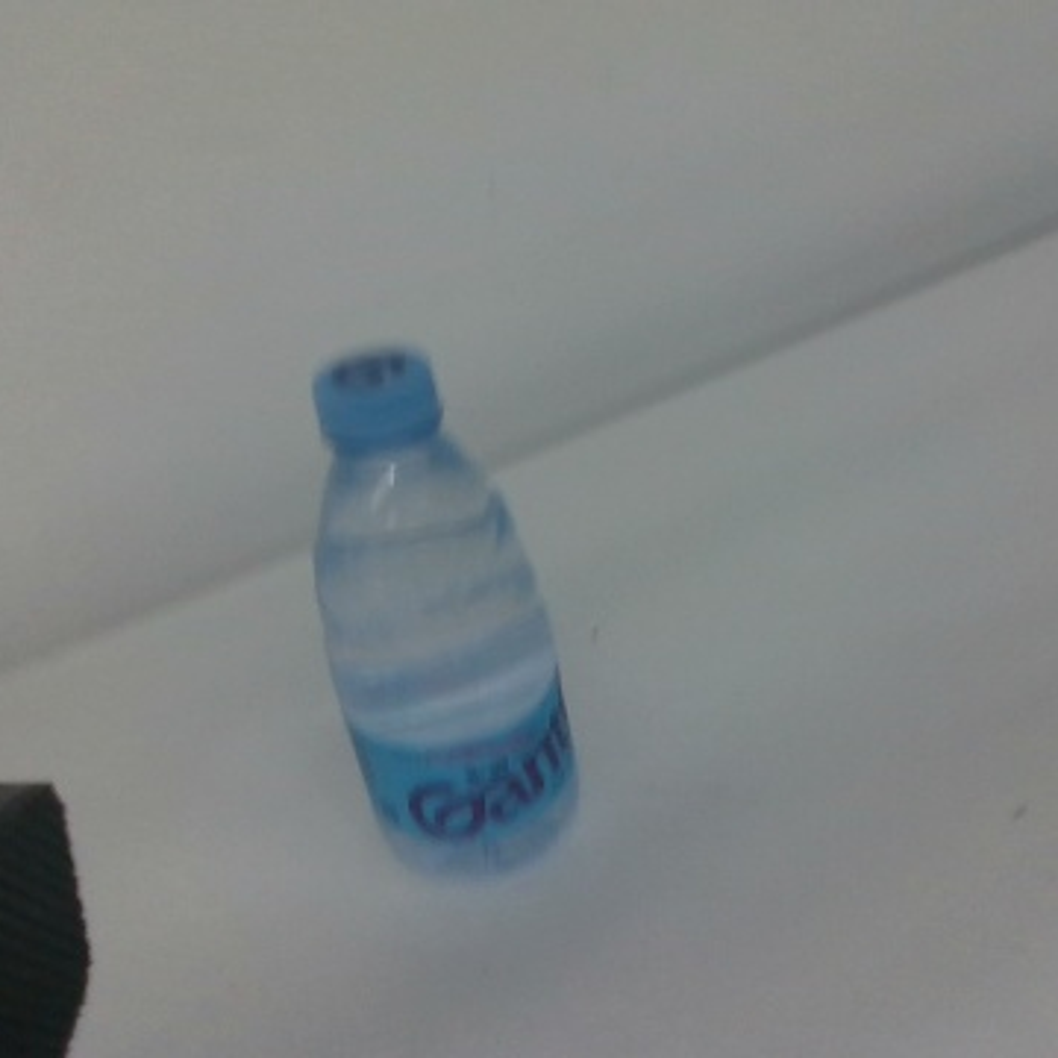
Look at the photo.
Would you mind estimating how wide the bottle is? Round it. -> 0.06 metres
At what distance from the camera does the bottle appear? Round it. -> 0.35 metres
